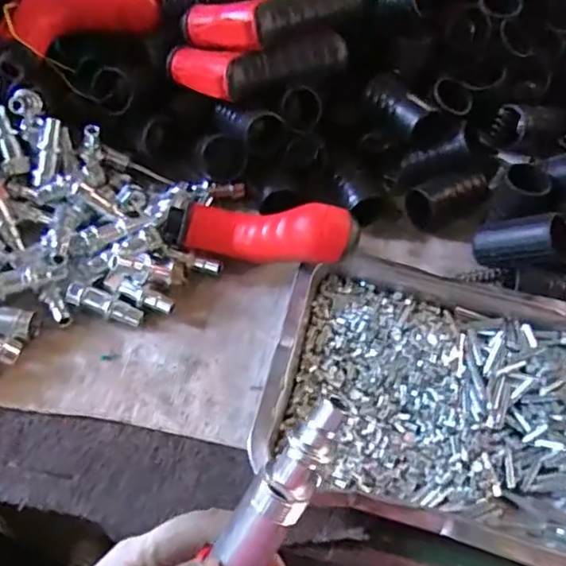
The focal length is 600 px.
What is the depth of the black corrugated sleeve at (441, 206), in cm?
49.2
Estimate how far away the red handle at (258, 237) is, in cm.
41.4
